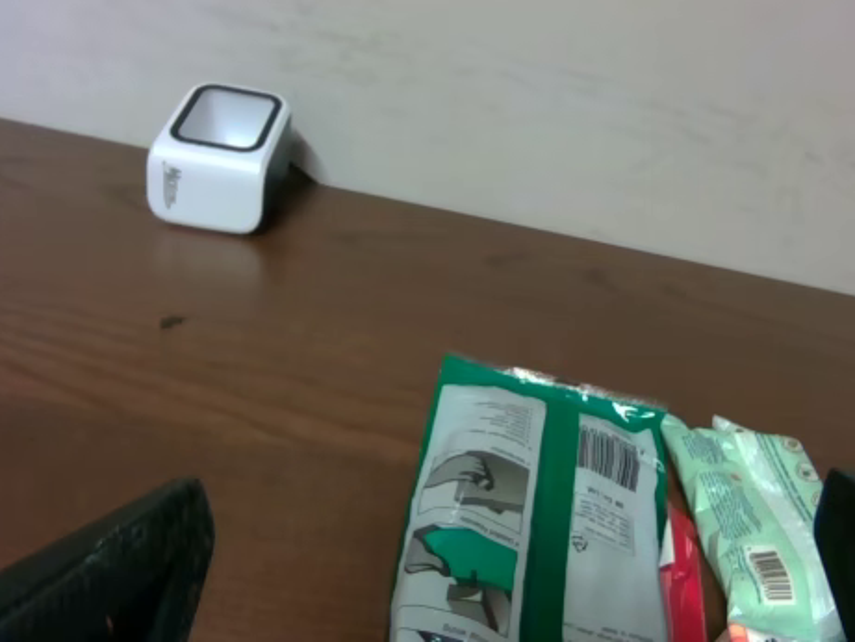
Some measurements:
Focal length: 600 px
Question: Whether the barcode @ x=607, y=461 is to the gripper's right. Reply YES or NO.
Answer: YES

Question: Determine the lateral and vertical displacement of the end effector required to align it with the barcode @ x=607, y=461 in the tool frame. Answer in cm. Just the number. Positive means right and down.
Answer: [5.5, 13.9]

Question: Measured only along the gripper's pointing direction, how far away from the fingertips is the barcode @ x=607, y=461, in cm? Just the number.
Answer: 18.9

